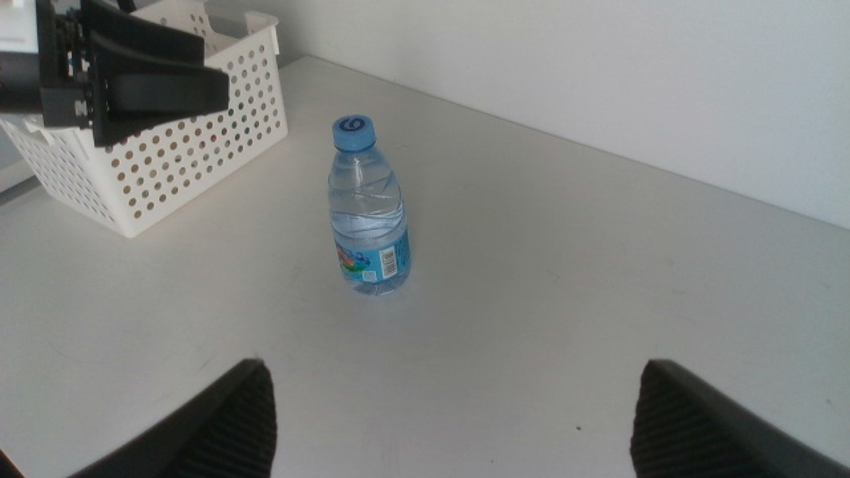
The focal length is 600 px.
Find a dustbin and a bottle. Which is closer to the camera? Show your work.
Dustbin: at (173, 153), depth ≈ 61.6 cm
Bottle: at (369, 213), depth ≈ 47.6 cm
Compare the depths: 47.6 < 61.6
Answer: bottle
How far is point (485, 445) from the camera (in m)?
0.422
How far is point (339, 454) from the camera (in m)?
0.422
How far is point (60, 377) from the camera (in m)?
0.489
